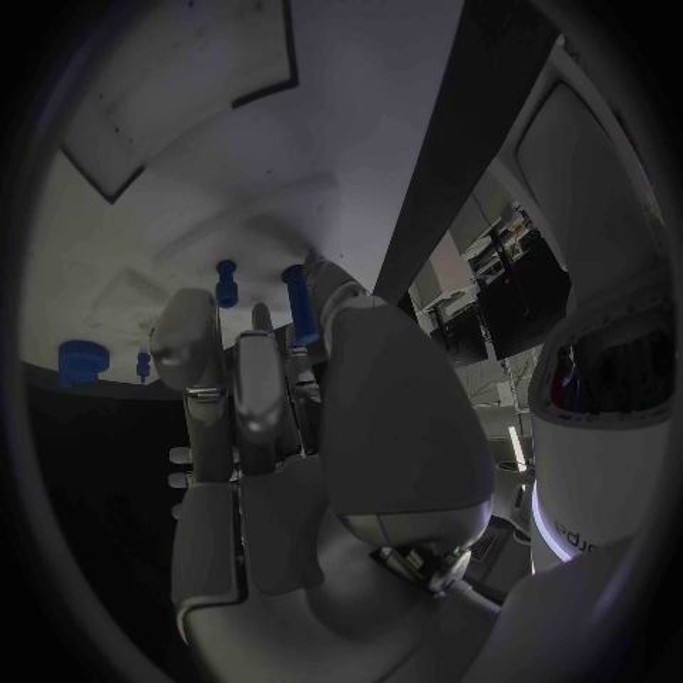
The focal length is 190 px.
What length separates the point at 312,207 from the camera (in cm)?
9.4

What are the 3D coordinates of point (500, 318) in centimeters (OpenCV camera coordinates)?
(88.4, -9.9, 81.4)

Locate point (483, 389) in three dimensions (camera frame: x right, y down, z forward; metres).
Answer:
(2.500, 0.664, 2.684)

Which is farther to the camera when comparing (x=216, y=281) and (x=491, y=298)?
(x=491, y=298)

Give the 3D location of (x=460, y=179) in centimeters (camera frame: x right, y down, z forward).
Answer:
(9.2, -9.7, 10.7)

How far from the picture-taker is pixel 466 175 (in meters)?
0.104

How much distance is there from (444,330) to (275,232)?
164.2cm

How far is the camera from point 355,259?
0.162 metres

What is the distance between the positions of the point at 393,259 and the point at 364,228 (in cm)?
7.2

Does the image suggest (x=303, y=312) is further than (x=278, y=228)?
Yes

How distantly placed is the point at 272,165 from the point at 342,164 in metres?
0.034

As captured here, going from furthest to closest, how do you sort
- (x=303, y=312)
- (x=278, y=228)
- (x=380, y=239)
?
1. (x=380, y=239)
2. (x=303, y=312)
3. (x=278, y=228)

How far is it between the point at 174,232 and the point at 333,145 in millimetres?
85

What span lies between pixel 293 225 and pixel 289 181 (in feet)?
0.079

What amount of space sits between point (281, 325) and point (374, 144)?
0.192 m

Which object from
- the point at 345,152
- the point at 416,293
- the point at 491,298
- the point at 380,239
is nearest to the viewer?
the point at 345,152

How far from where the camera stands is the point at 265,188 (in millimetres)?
75

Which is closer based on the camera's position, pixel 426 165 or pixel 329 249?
pixel 426 165

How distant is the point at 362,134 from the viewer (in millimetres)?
67

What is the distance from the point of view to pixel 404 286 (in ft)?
0.905

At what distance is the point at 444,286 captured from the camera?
1.302 m

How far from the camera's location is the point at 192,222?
7.1 centimetres

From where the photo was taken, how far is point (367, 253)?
16.2cm
